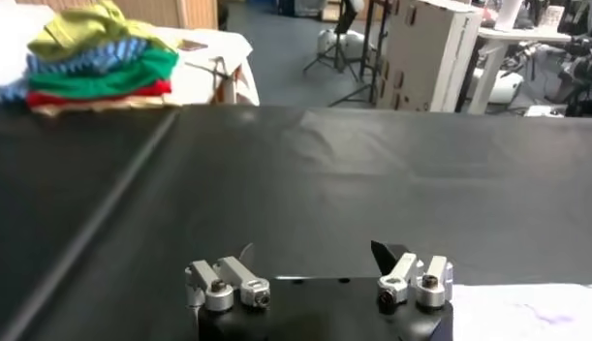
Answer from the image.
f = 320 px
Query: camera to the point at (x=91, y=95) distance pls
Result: 52.7 centimeters
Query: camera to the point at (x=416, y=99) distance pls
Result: 145.1 centimeters
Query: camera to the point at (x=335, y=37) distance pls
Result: 357.3 centimeters
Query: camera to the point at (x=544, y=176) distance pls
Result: 42.8 centimeters
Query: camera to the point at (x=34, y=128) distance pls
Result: 48.5 centimeters
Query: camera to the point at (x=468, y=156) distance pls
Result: 46.2 centimeters
